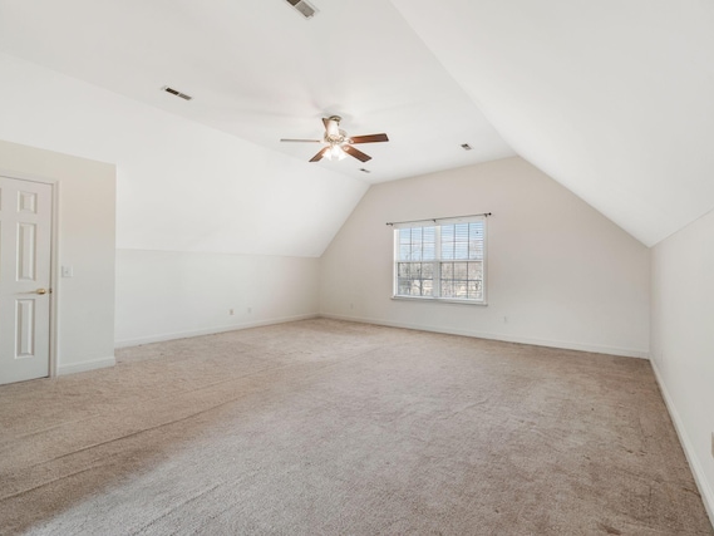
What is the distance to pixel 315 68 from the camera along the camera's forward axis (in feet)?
9.28

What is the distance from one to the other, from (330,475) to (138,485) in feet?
3.39

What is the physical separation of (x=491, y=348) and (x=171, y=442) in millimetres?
4186

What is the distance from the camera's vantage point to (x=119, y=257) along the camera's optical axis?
4.84 m

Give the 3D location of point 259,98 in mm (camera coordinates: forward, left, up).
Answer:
(3354, 992, 1715)

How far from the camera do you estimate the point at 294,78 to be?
117 inches

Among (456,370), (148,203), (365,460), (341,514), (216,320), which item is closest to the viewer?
(341,514)

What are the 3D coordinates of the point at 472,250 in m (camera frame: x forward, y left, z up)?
(5.78, -2.01, 0.30)

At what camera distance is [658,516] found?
1.60 m

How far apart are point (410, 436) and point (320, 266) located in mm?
5927

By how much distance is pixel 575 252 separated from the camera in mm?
4753

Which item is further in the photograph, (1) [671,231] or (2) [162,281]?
(2) [162,281]

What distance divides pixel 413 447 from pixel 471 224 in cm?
439

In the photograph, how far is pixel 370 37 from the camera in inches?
96.3

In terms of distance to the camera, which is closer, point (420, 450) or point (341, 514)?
point (341, 514)

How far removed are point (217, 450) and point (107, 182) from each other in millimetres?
3392

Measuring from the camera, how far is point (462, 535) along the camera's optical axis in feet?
4.81

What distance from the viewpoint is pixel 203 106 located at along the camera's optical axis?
3550mm

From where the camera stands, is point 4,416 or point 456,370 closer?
point 4,416

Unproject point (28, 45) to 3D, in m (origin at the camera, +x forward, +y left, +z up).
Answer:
(2.59, 2.58, 1.74)

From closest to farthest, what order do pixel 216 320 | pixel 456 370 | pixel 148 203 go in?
1. pixel 456 370
2. pixel 148 203
3. pixel 216 320

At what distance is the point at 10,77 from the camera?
2844mm

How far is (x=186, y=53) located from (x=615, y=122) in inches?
117
